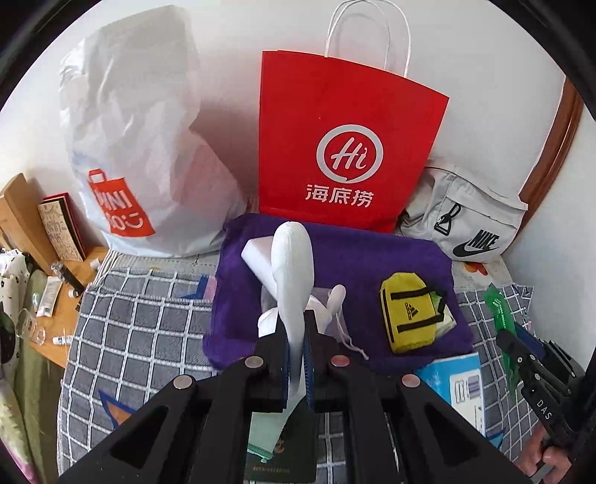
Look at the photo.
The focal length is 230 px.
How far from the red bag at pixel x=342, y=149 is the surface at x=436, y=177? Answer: 17.5cm
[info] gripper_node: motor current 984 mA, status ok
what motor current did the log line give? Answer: 984 mA
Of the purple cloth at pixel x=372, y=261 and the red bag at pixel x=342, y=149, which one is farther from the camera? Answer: The purple cloth
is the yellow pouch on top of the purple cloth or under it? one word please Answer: on
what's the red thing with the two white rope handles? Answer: it's a paper shopping bag with a round white hi logo on it.
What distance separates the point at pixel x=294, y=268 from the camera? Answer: 9.3cm
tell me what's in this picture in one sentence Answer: a black gripper reaches over a bed with a purple cloth and a yellow pouch on it, with a red paper bag, a white plastic bag and a white nike bag along the wall.
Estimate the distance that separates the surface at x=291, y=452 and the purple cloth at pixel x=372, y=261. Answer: 29.2cm
